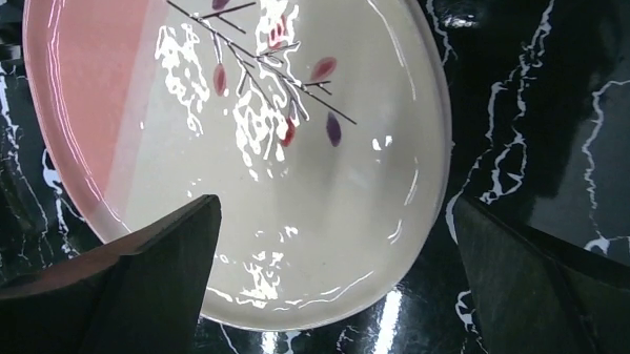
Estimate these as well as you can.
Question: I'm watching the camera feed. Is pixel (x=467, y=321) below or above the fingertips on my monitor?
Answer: below

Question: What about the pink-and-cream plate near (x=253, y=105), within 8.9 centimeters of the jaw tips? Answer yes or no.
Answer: yes

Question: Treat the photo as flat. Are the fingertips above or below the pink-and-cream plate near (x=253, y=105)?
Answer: below

